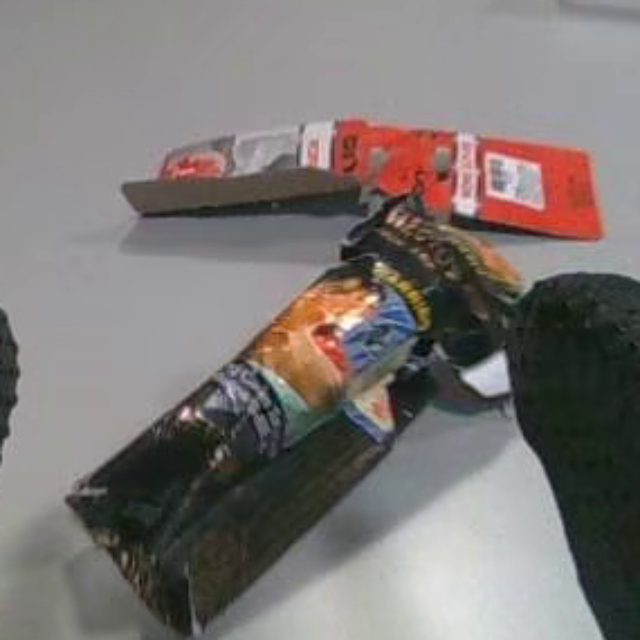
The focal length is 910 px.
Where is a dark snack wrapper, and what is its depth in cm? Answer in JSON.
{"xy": [194, 508], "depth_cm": 18.3}
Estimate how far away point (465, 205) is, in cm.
27.9
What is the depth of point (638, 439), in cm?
7.7
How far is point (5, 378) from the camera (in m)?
0.101
